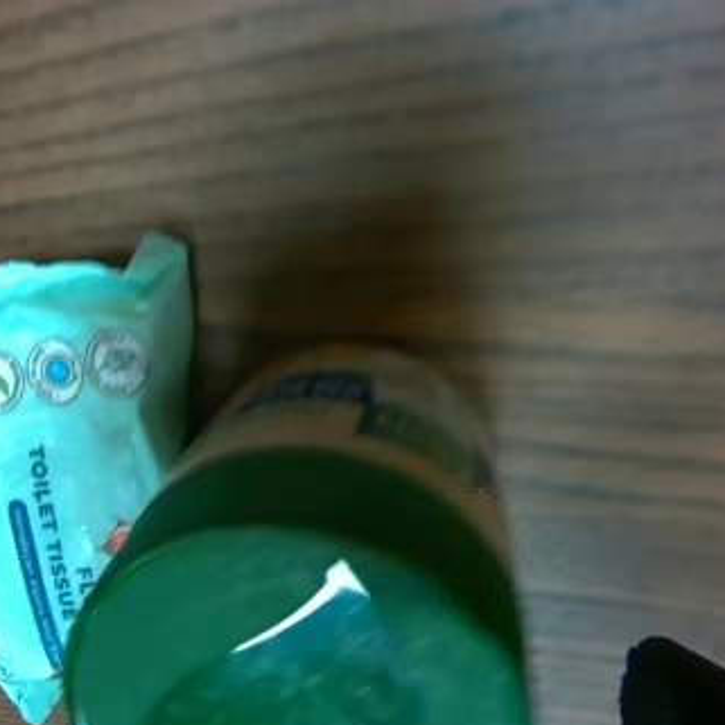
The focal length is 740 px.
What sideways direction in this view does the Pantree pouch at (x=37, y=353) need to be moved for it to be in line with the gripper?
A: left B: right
B
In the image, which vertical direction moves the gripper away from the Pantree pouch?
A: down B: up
A
